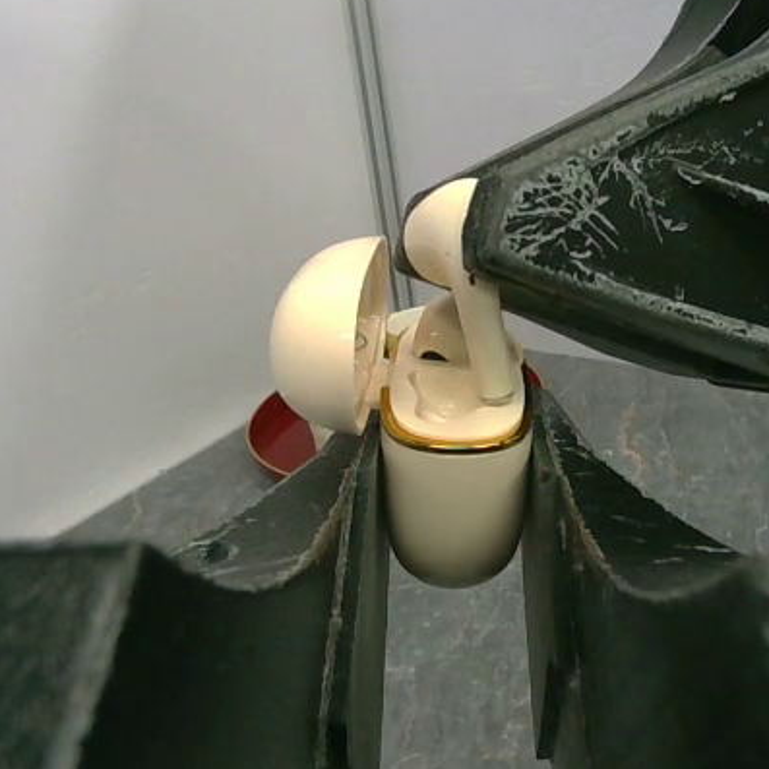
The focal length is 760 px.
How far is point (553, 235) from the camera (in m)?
0.10
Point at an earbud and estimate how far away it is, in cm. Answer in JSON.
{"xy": [436, 219], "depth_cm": 10.9}
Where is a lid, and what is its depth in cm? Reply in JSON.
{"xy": [334, 307], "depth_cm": 12.0}
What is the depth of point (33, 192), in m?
0.65
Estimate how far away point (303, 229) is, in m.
0.92
